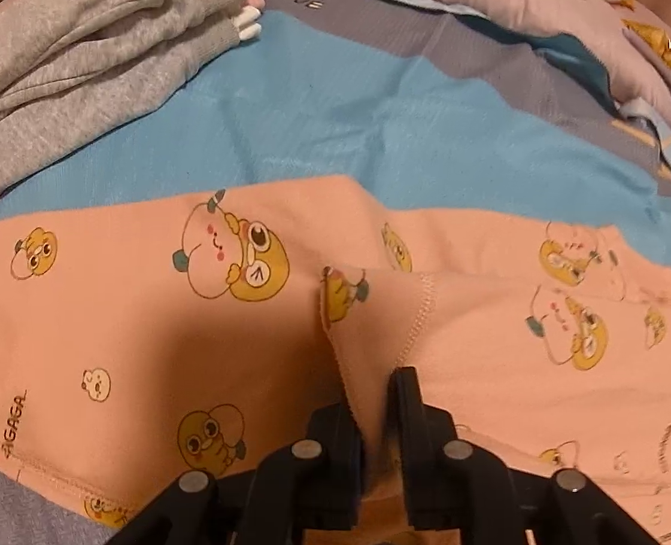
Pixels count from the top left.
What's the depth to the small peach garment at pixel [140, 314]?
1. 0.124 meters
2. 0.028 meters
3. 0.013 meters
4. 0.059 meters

1

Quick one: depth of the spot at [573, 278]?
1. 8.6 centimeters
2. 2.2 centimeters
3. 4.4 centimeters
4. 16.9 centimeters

4

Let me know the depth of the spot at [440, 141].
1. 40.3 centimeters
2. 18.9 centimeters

2

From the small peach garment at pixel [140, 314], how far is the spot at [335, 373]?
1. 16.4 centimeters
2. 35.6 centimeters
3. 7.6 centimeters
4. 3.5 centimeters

3

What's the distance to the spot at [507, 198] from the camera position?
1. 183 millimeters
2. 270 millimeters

1

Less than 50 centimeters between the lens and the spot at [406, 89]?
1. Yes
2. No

1

